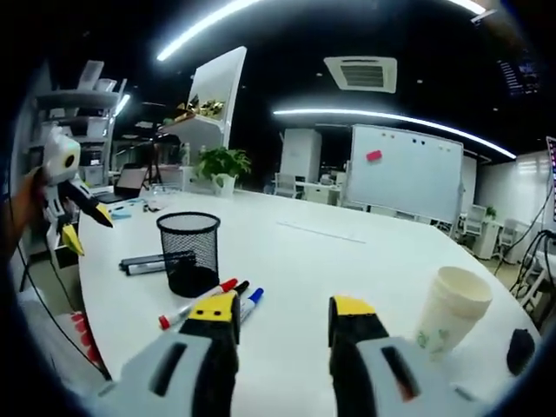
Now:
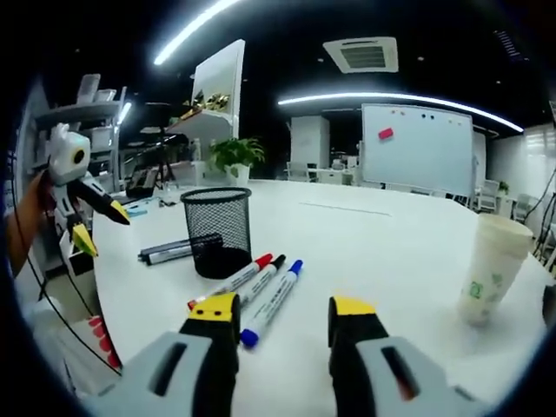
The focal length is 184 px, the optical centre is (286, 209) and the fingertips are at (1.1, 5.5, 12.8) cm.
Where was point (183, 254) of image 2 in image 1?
[159, 268]
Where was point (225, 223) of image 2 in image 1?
[196, 246]
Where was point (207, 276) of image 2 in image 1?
[178, 293]
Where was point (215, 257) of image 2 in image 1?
[186, 275]
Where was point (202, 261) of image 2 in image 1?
[175, 278]
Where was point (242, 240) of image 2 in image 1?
[212, 262]
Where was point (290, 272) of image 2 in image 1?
[249, 300]
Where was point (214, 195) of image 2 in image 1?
[185, 223]
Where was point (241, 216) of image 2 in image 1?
[210, 242]
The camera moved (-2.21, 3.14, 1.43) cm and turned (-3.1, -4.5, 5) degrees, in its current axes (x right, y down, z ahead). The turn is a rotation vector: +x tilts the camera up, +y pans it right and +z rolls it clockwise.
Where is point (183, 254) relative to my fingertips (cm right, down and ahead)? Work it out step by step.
In image 1: (159, 268)
Lens distortion: too large to triangulate
Estimated depth ≈ 24.1 cm
Right of the camera ≈ -15.5 cm
Down from the camera ≈ 6.8 cm
Offset = (right, down, depth) - fingertips = (-15.5, 6.8, 24.1) - (1.1, 5.5, 12.8) = (-16.6, 1.3, 11.3) cm
If I closed now, would that point be between the fingertips? no
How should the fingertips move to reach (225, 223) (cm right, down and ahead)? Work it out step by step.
In image 1: (196, 246)
Lens distortion: too large to triangulate
Estimated depth ≈ 18.8 cm
Right of the camera ≈ -6.5 cm
Down from the camera ≈ 1.6 cm
Offset = (right, down, depth) - fingertips = (-6.5, 1.6, 18.8) - (1.1, 5.5, 12.8) = (-7.6, -3.9, 6.0) cm
If I closed now, would that point be between the fingertips? no
